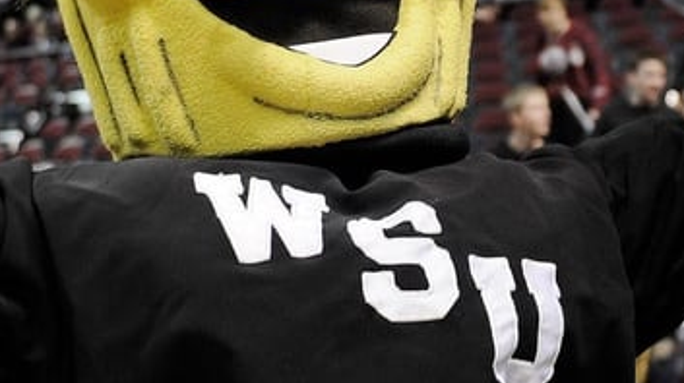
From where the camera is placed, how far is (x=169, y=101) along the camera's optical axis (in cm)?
189

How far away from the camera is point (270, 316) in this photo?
170 centimetres

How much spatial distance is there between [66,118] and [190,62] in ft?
43.6

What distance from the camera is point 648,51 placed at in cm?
698

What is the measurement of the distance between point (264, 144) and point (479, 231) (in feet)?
0.76

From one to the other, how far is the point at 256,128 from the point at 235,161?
0.04m

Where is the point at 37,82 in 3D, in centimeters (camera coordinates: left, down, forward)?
(264, -95, 1613)

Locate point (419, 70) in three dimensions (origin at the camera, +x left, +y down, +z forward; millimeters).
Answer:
(-79, -123, 1879)

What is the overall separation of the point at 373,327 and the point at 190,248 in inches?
7.2

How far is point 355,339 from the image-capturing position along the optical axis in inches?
67.2

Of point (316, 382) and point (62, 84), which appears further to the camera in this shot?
point (62, 84)

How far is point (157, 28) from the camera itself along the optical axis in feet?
6.23

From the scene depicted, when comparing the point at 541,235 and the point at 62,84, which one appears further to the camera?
the point at 62,84

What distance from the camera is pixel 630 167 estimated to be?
200cm

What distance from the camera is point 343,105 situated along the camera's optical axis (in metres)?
1.82

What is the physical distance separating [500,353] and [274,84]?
34cm

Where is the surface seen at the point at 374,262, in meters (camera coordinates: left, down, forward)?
(-0.03, 0.07, 1.74)

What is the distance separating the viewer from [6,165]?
183 cm

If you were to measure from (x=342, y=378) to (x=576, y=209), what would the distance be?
0.35m

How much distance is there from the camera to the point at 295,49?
6.11ft

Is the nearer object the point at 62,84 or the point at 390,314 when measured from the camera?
the point at 390,314
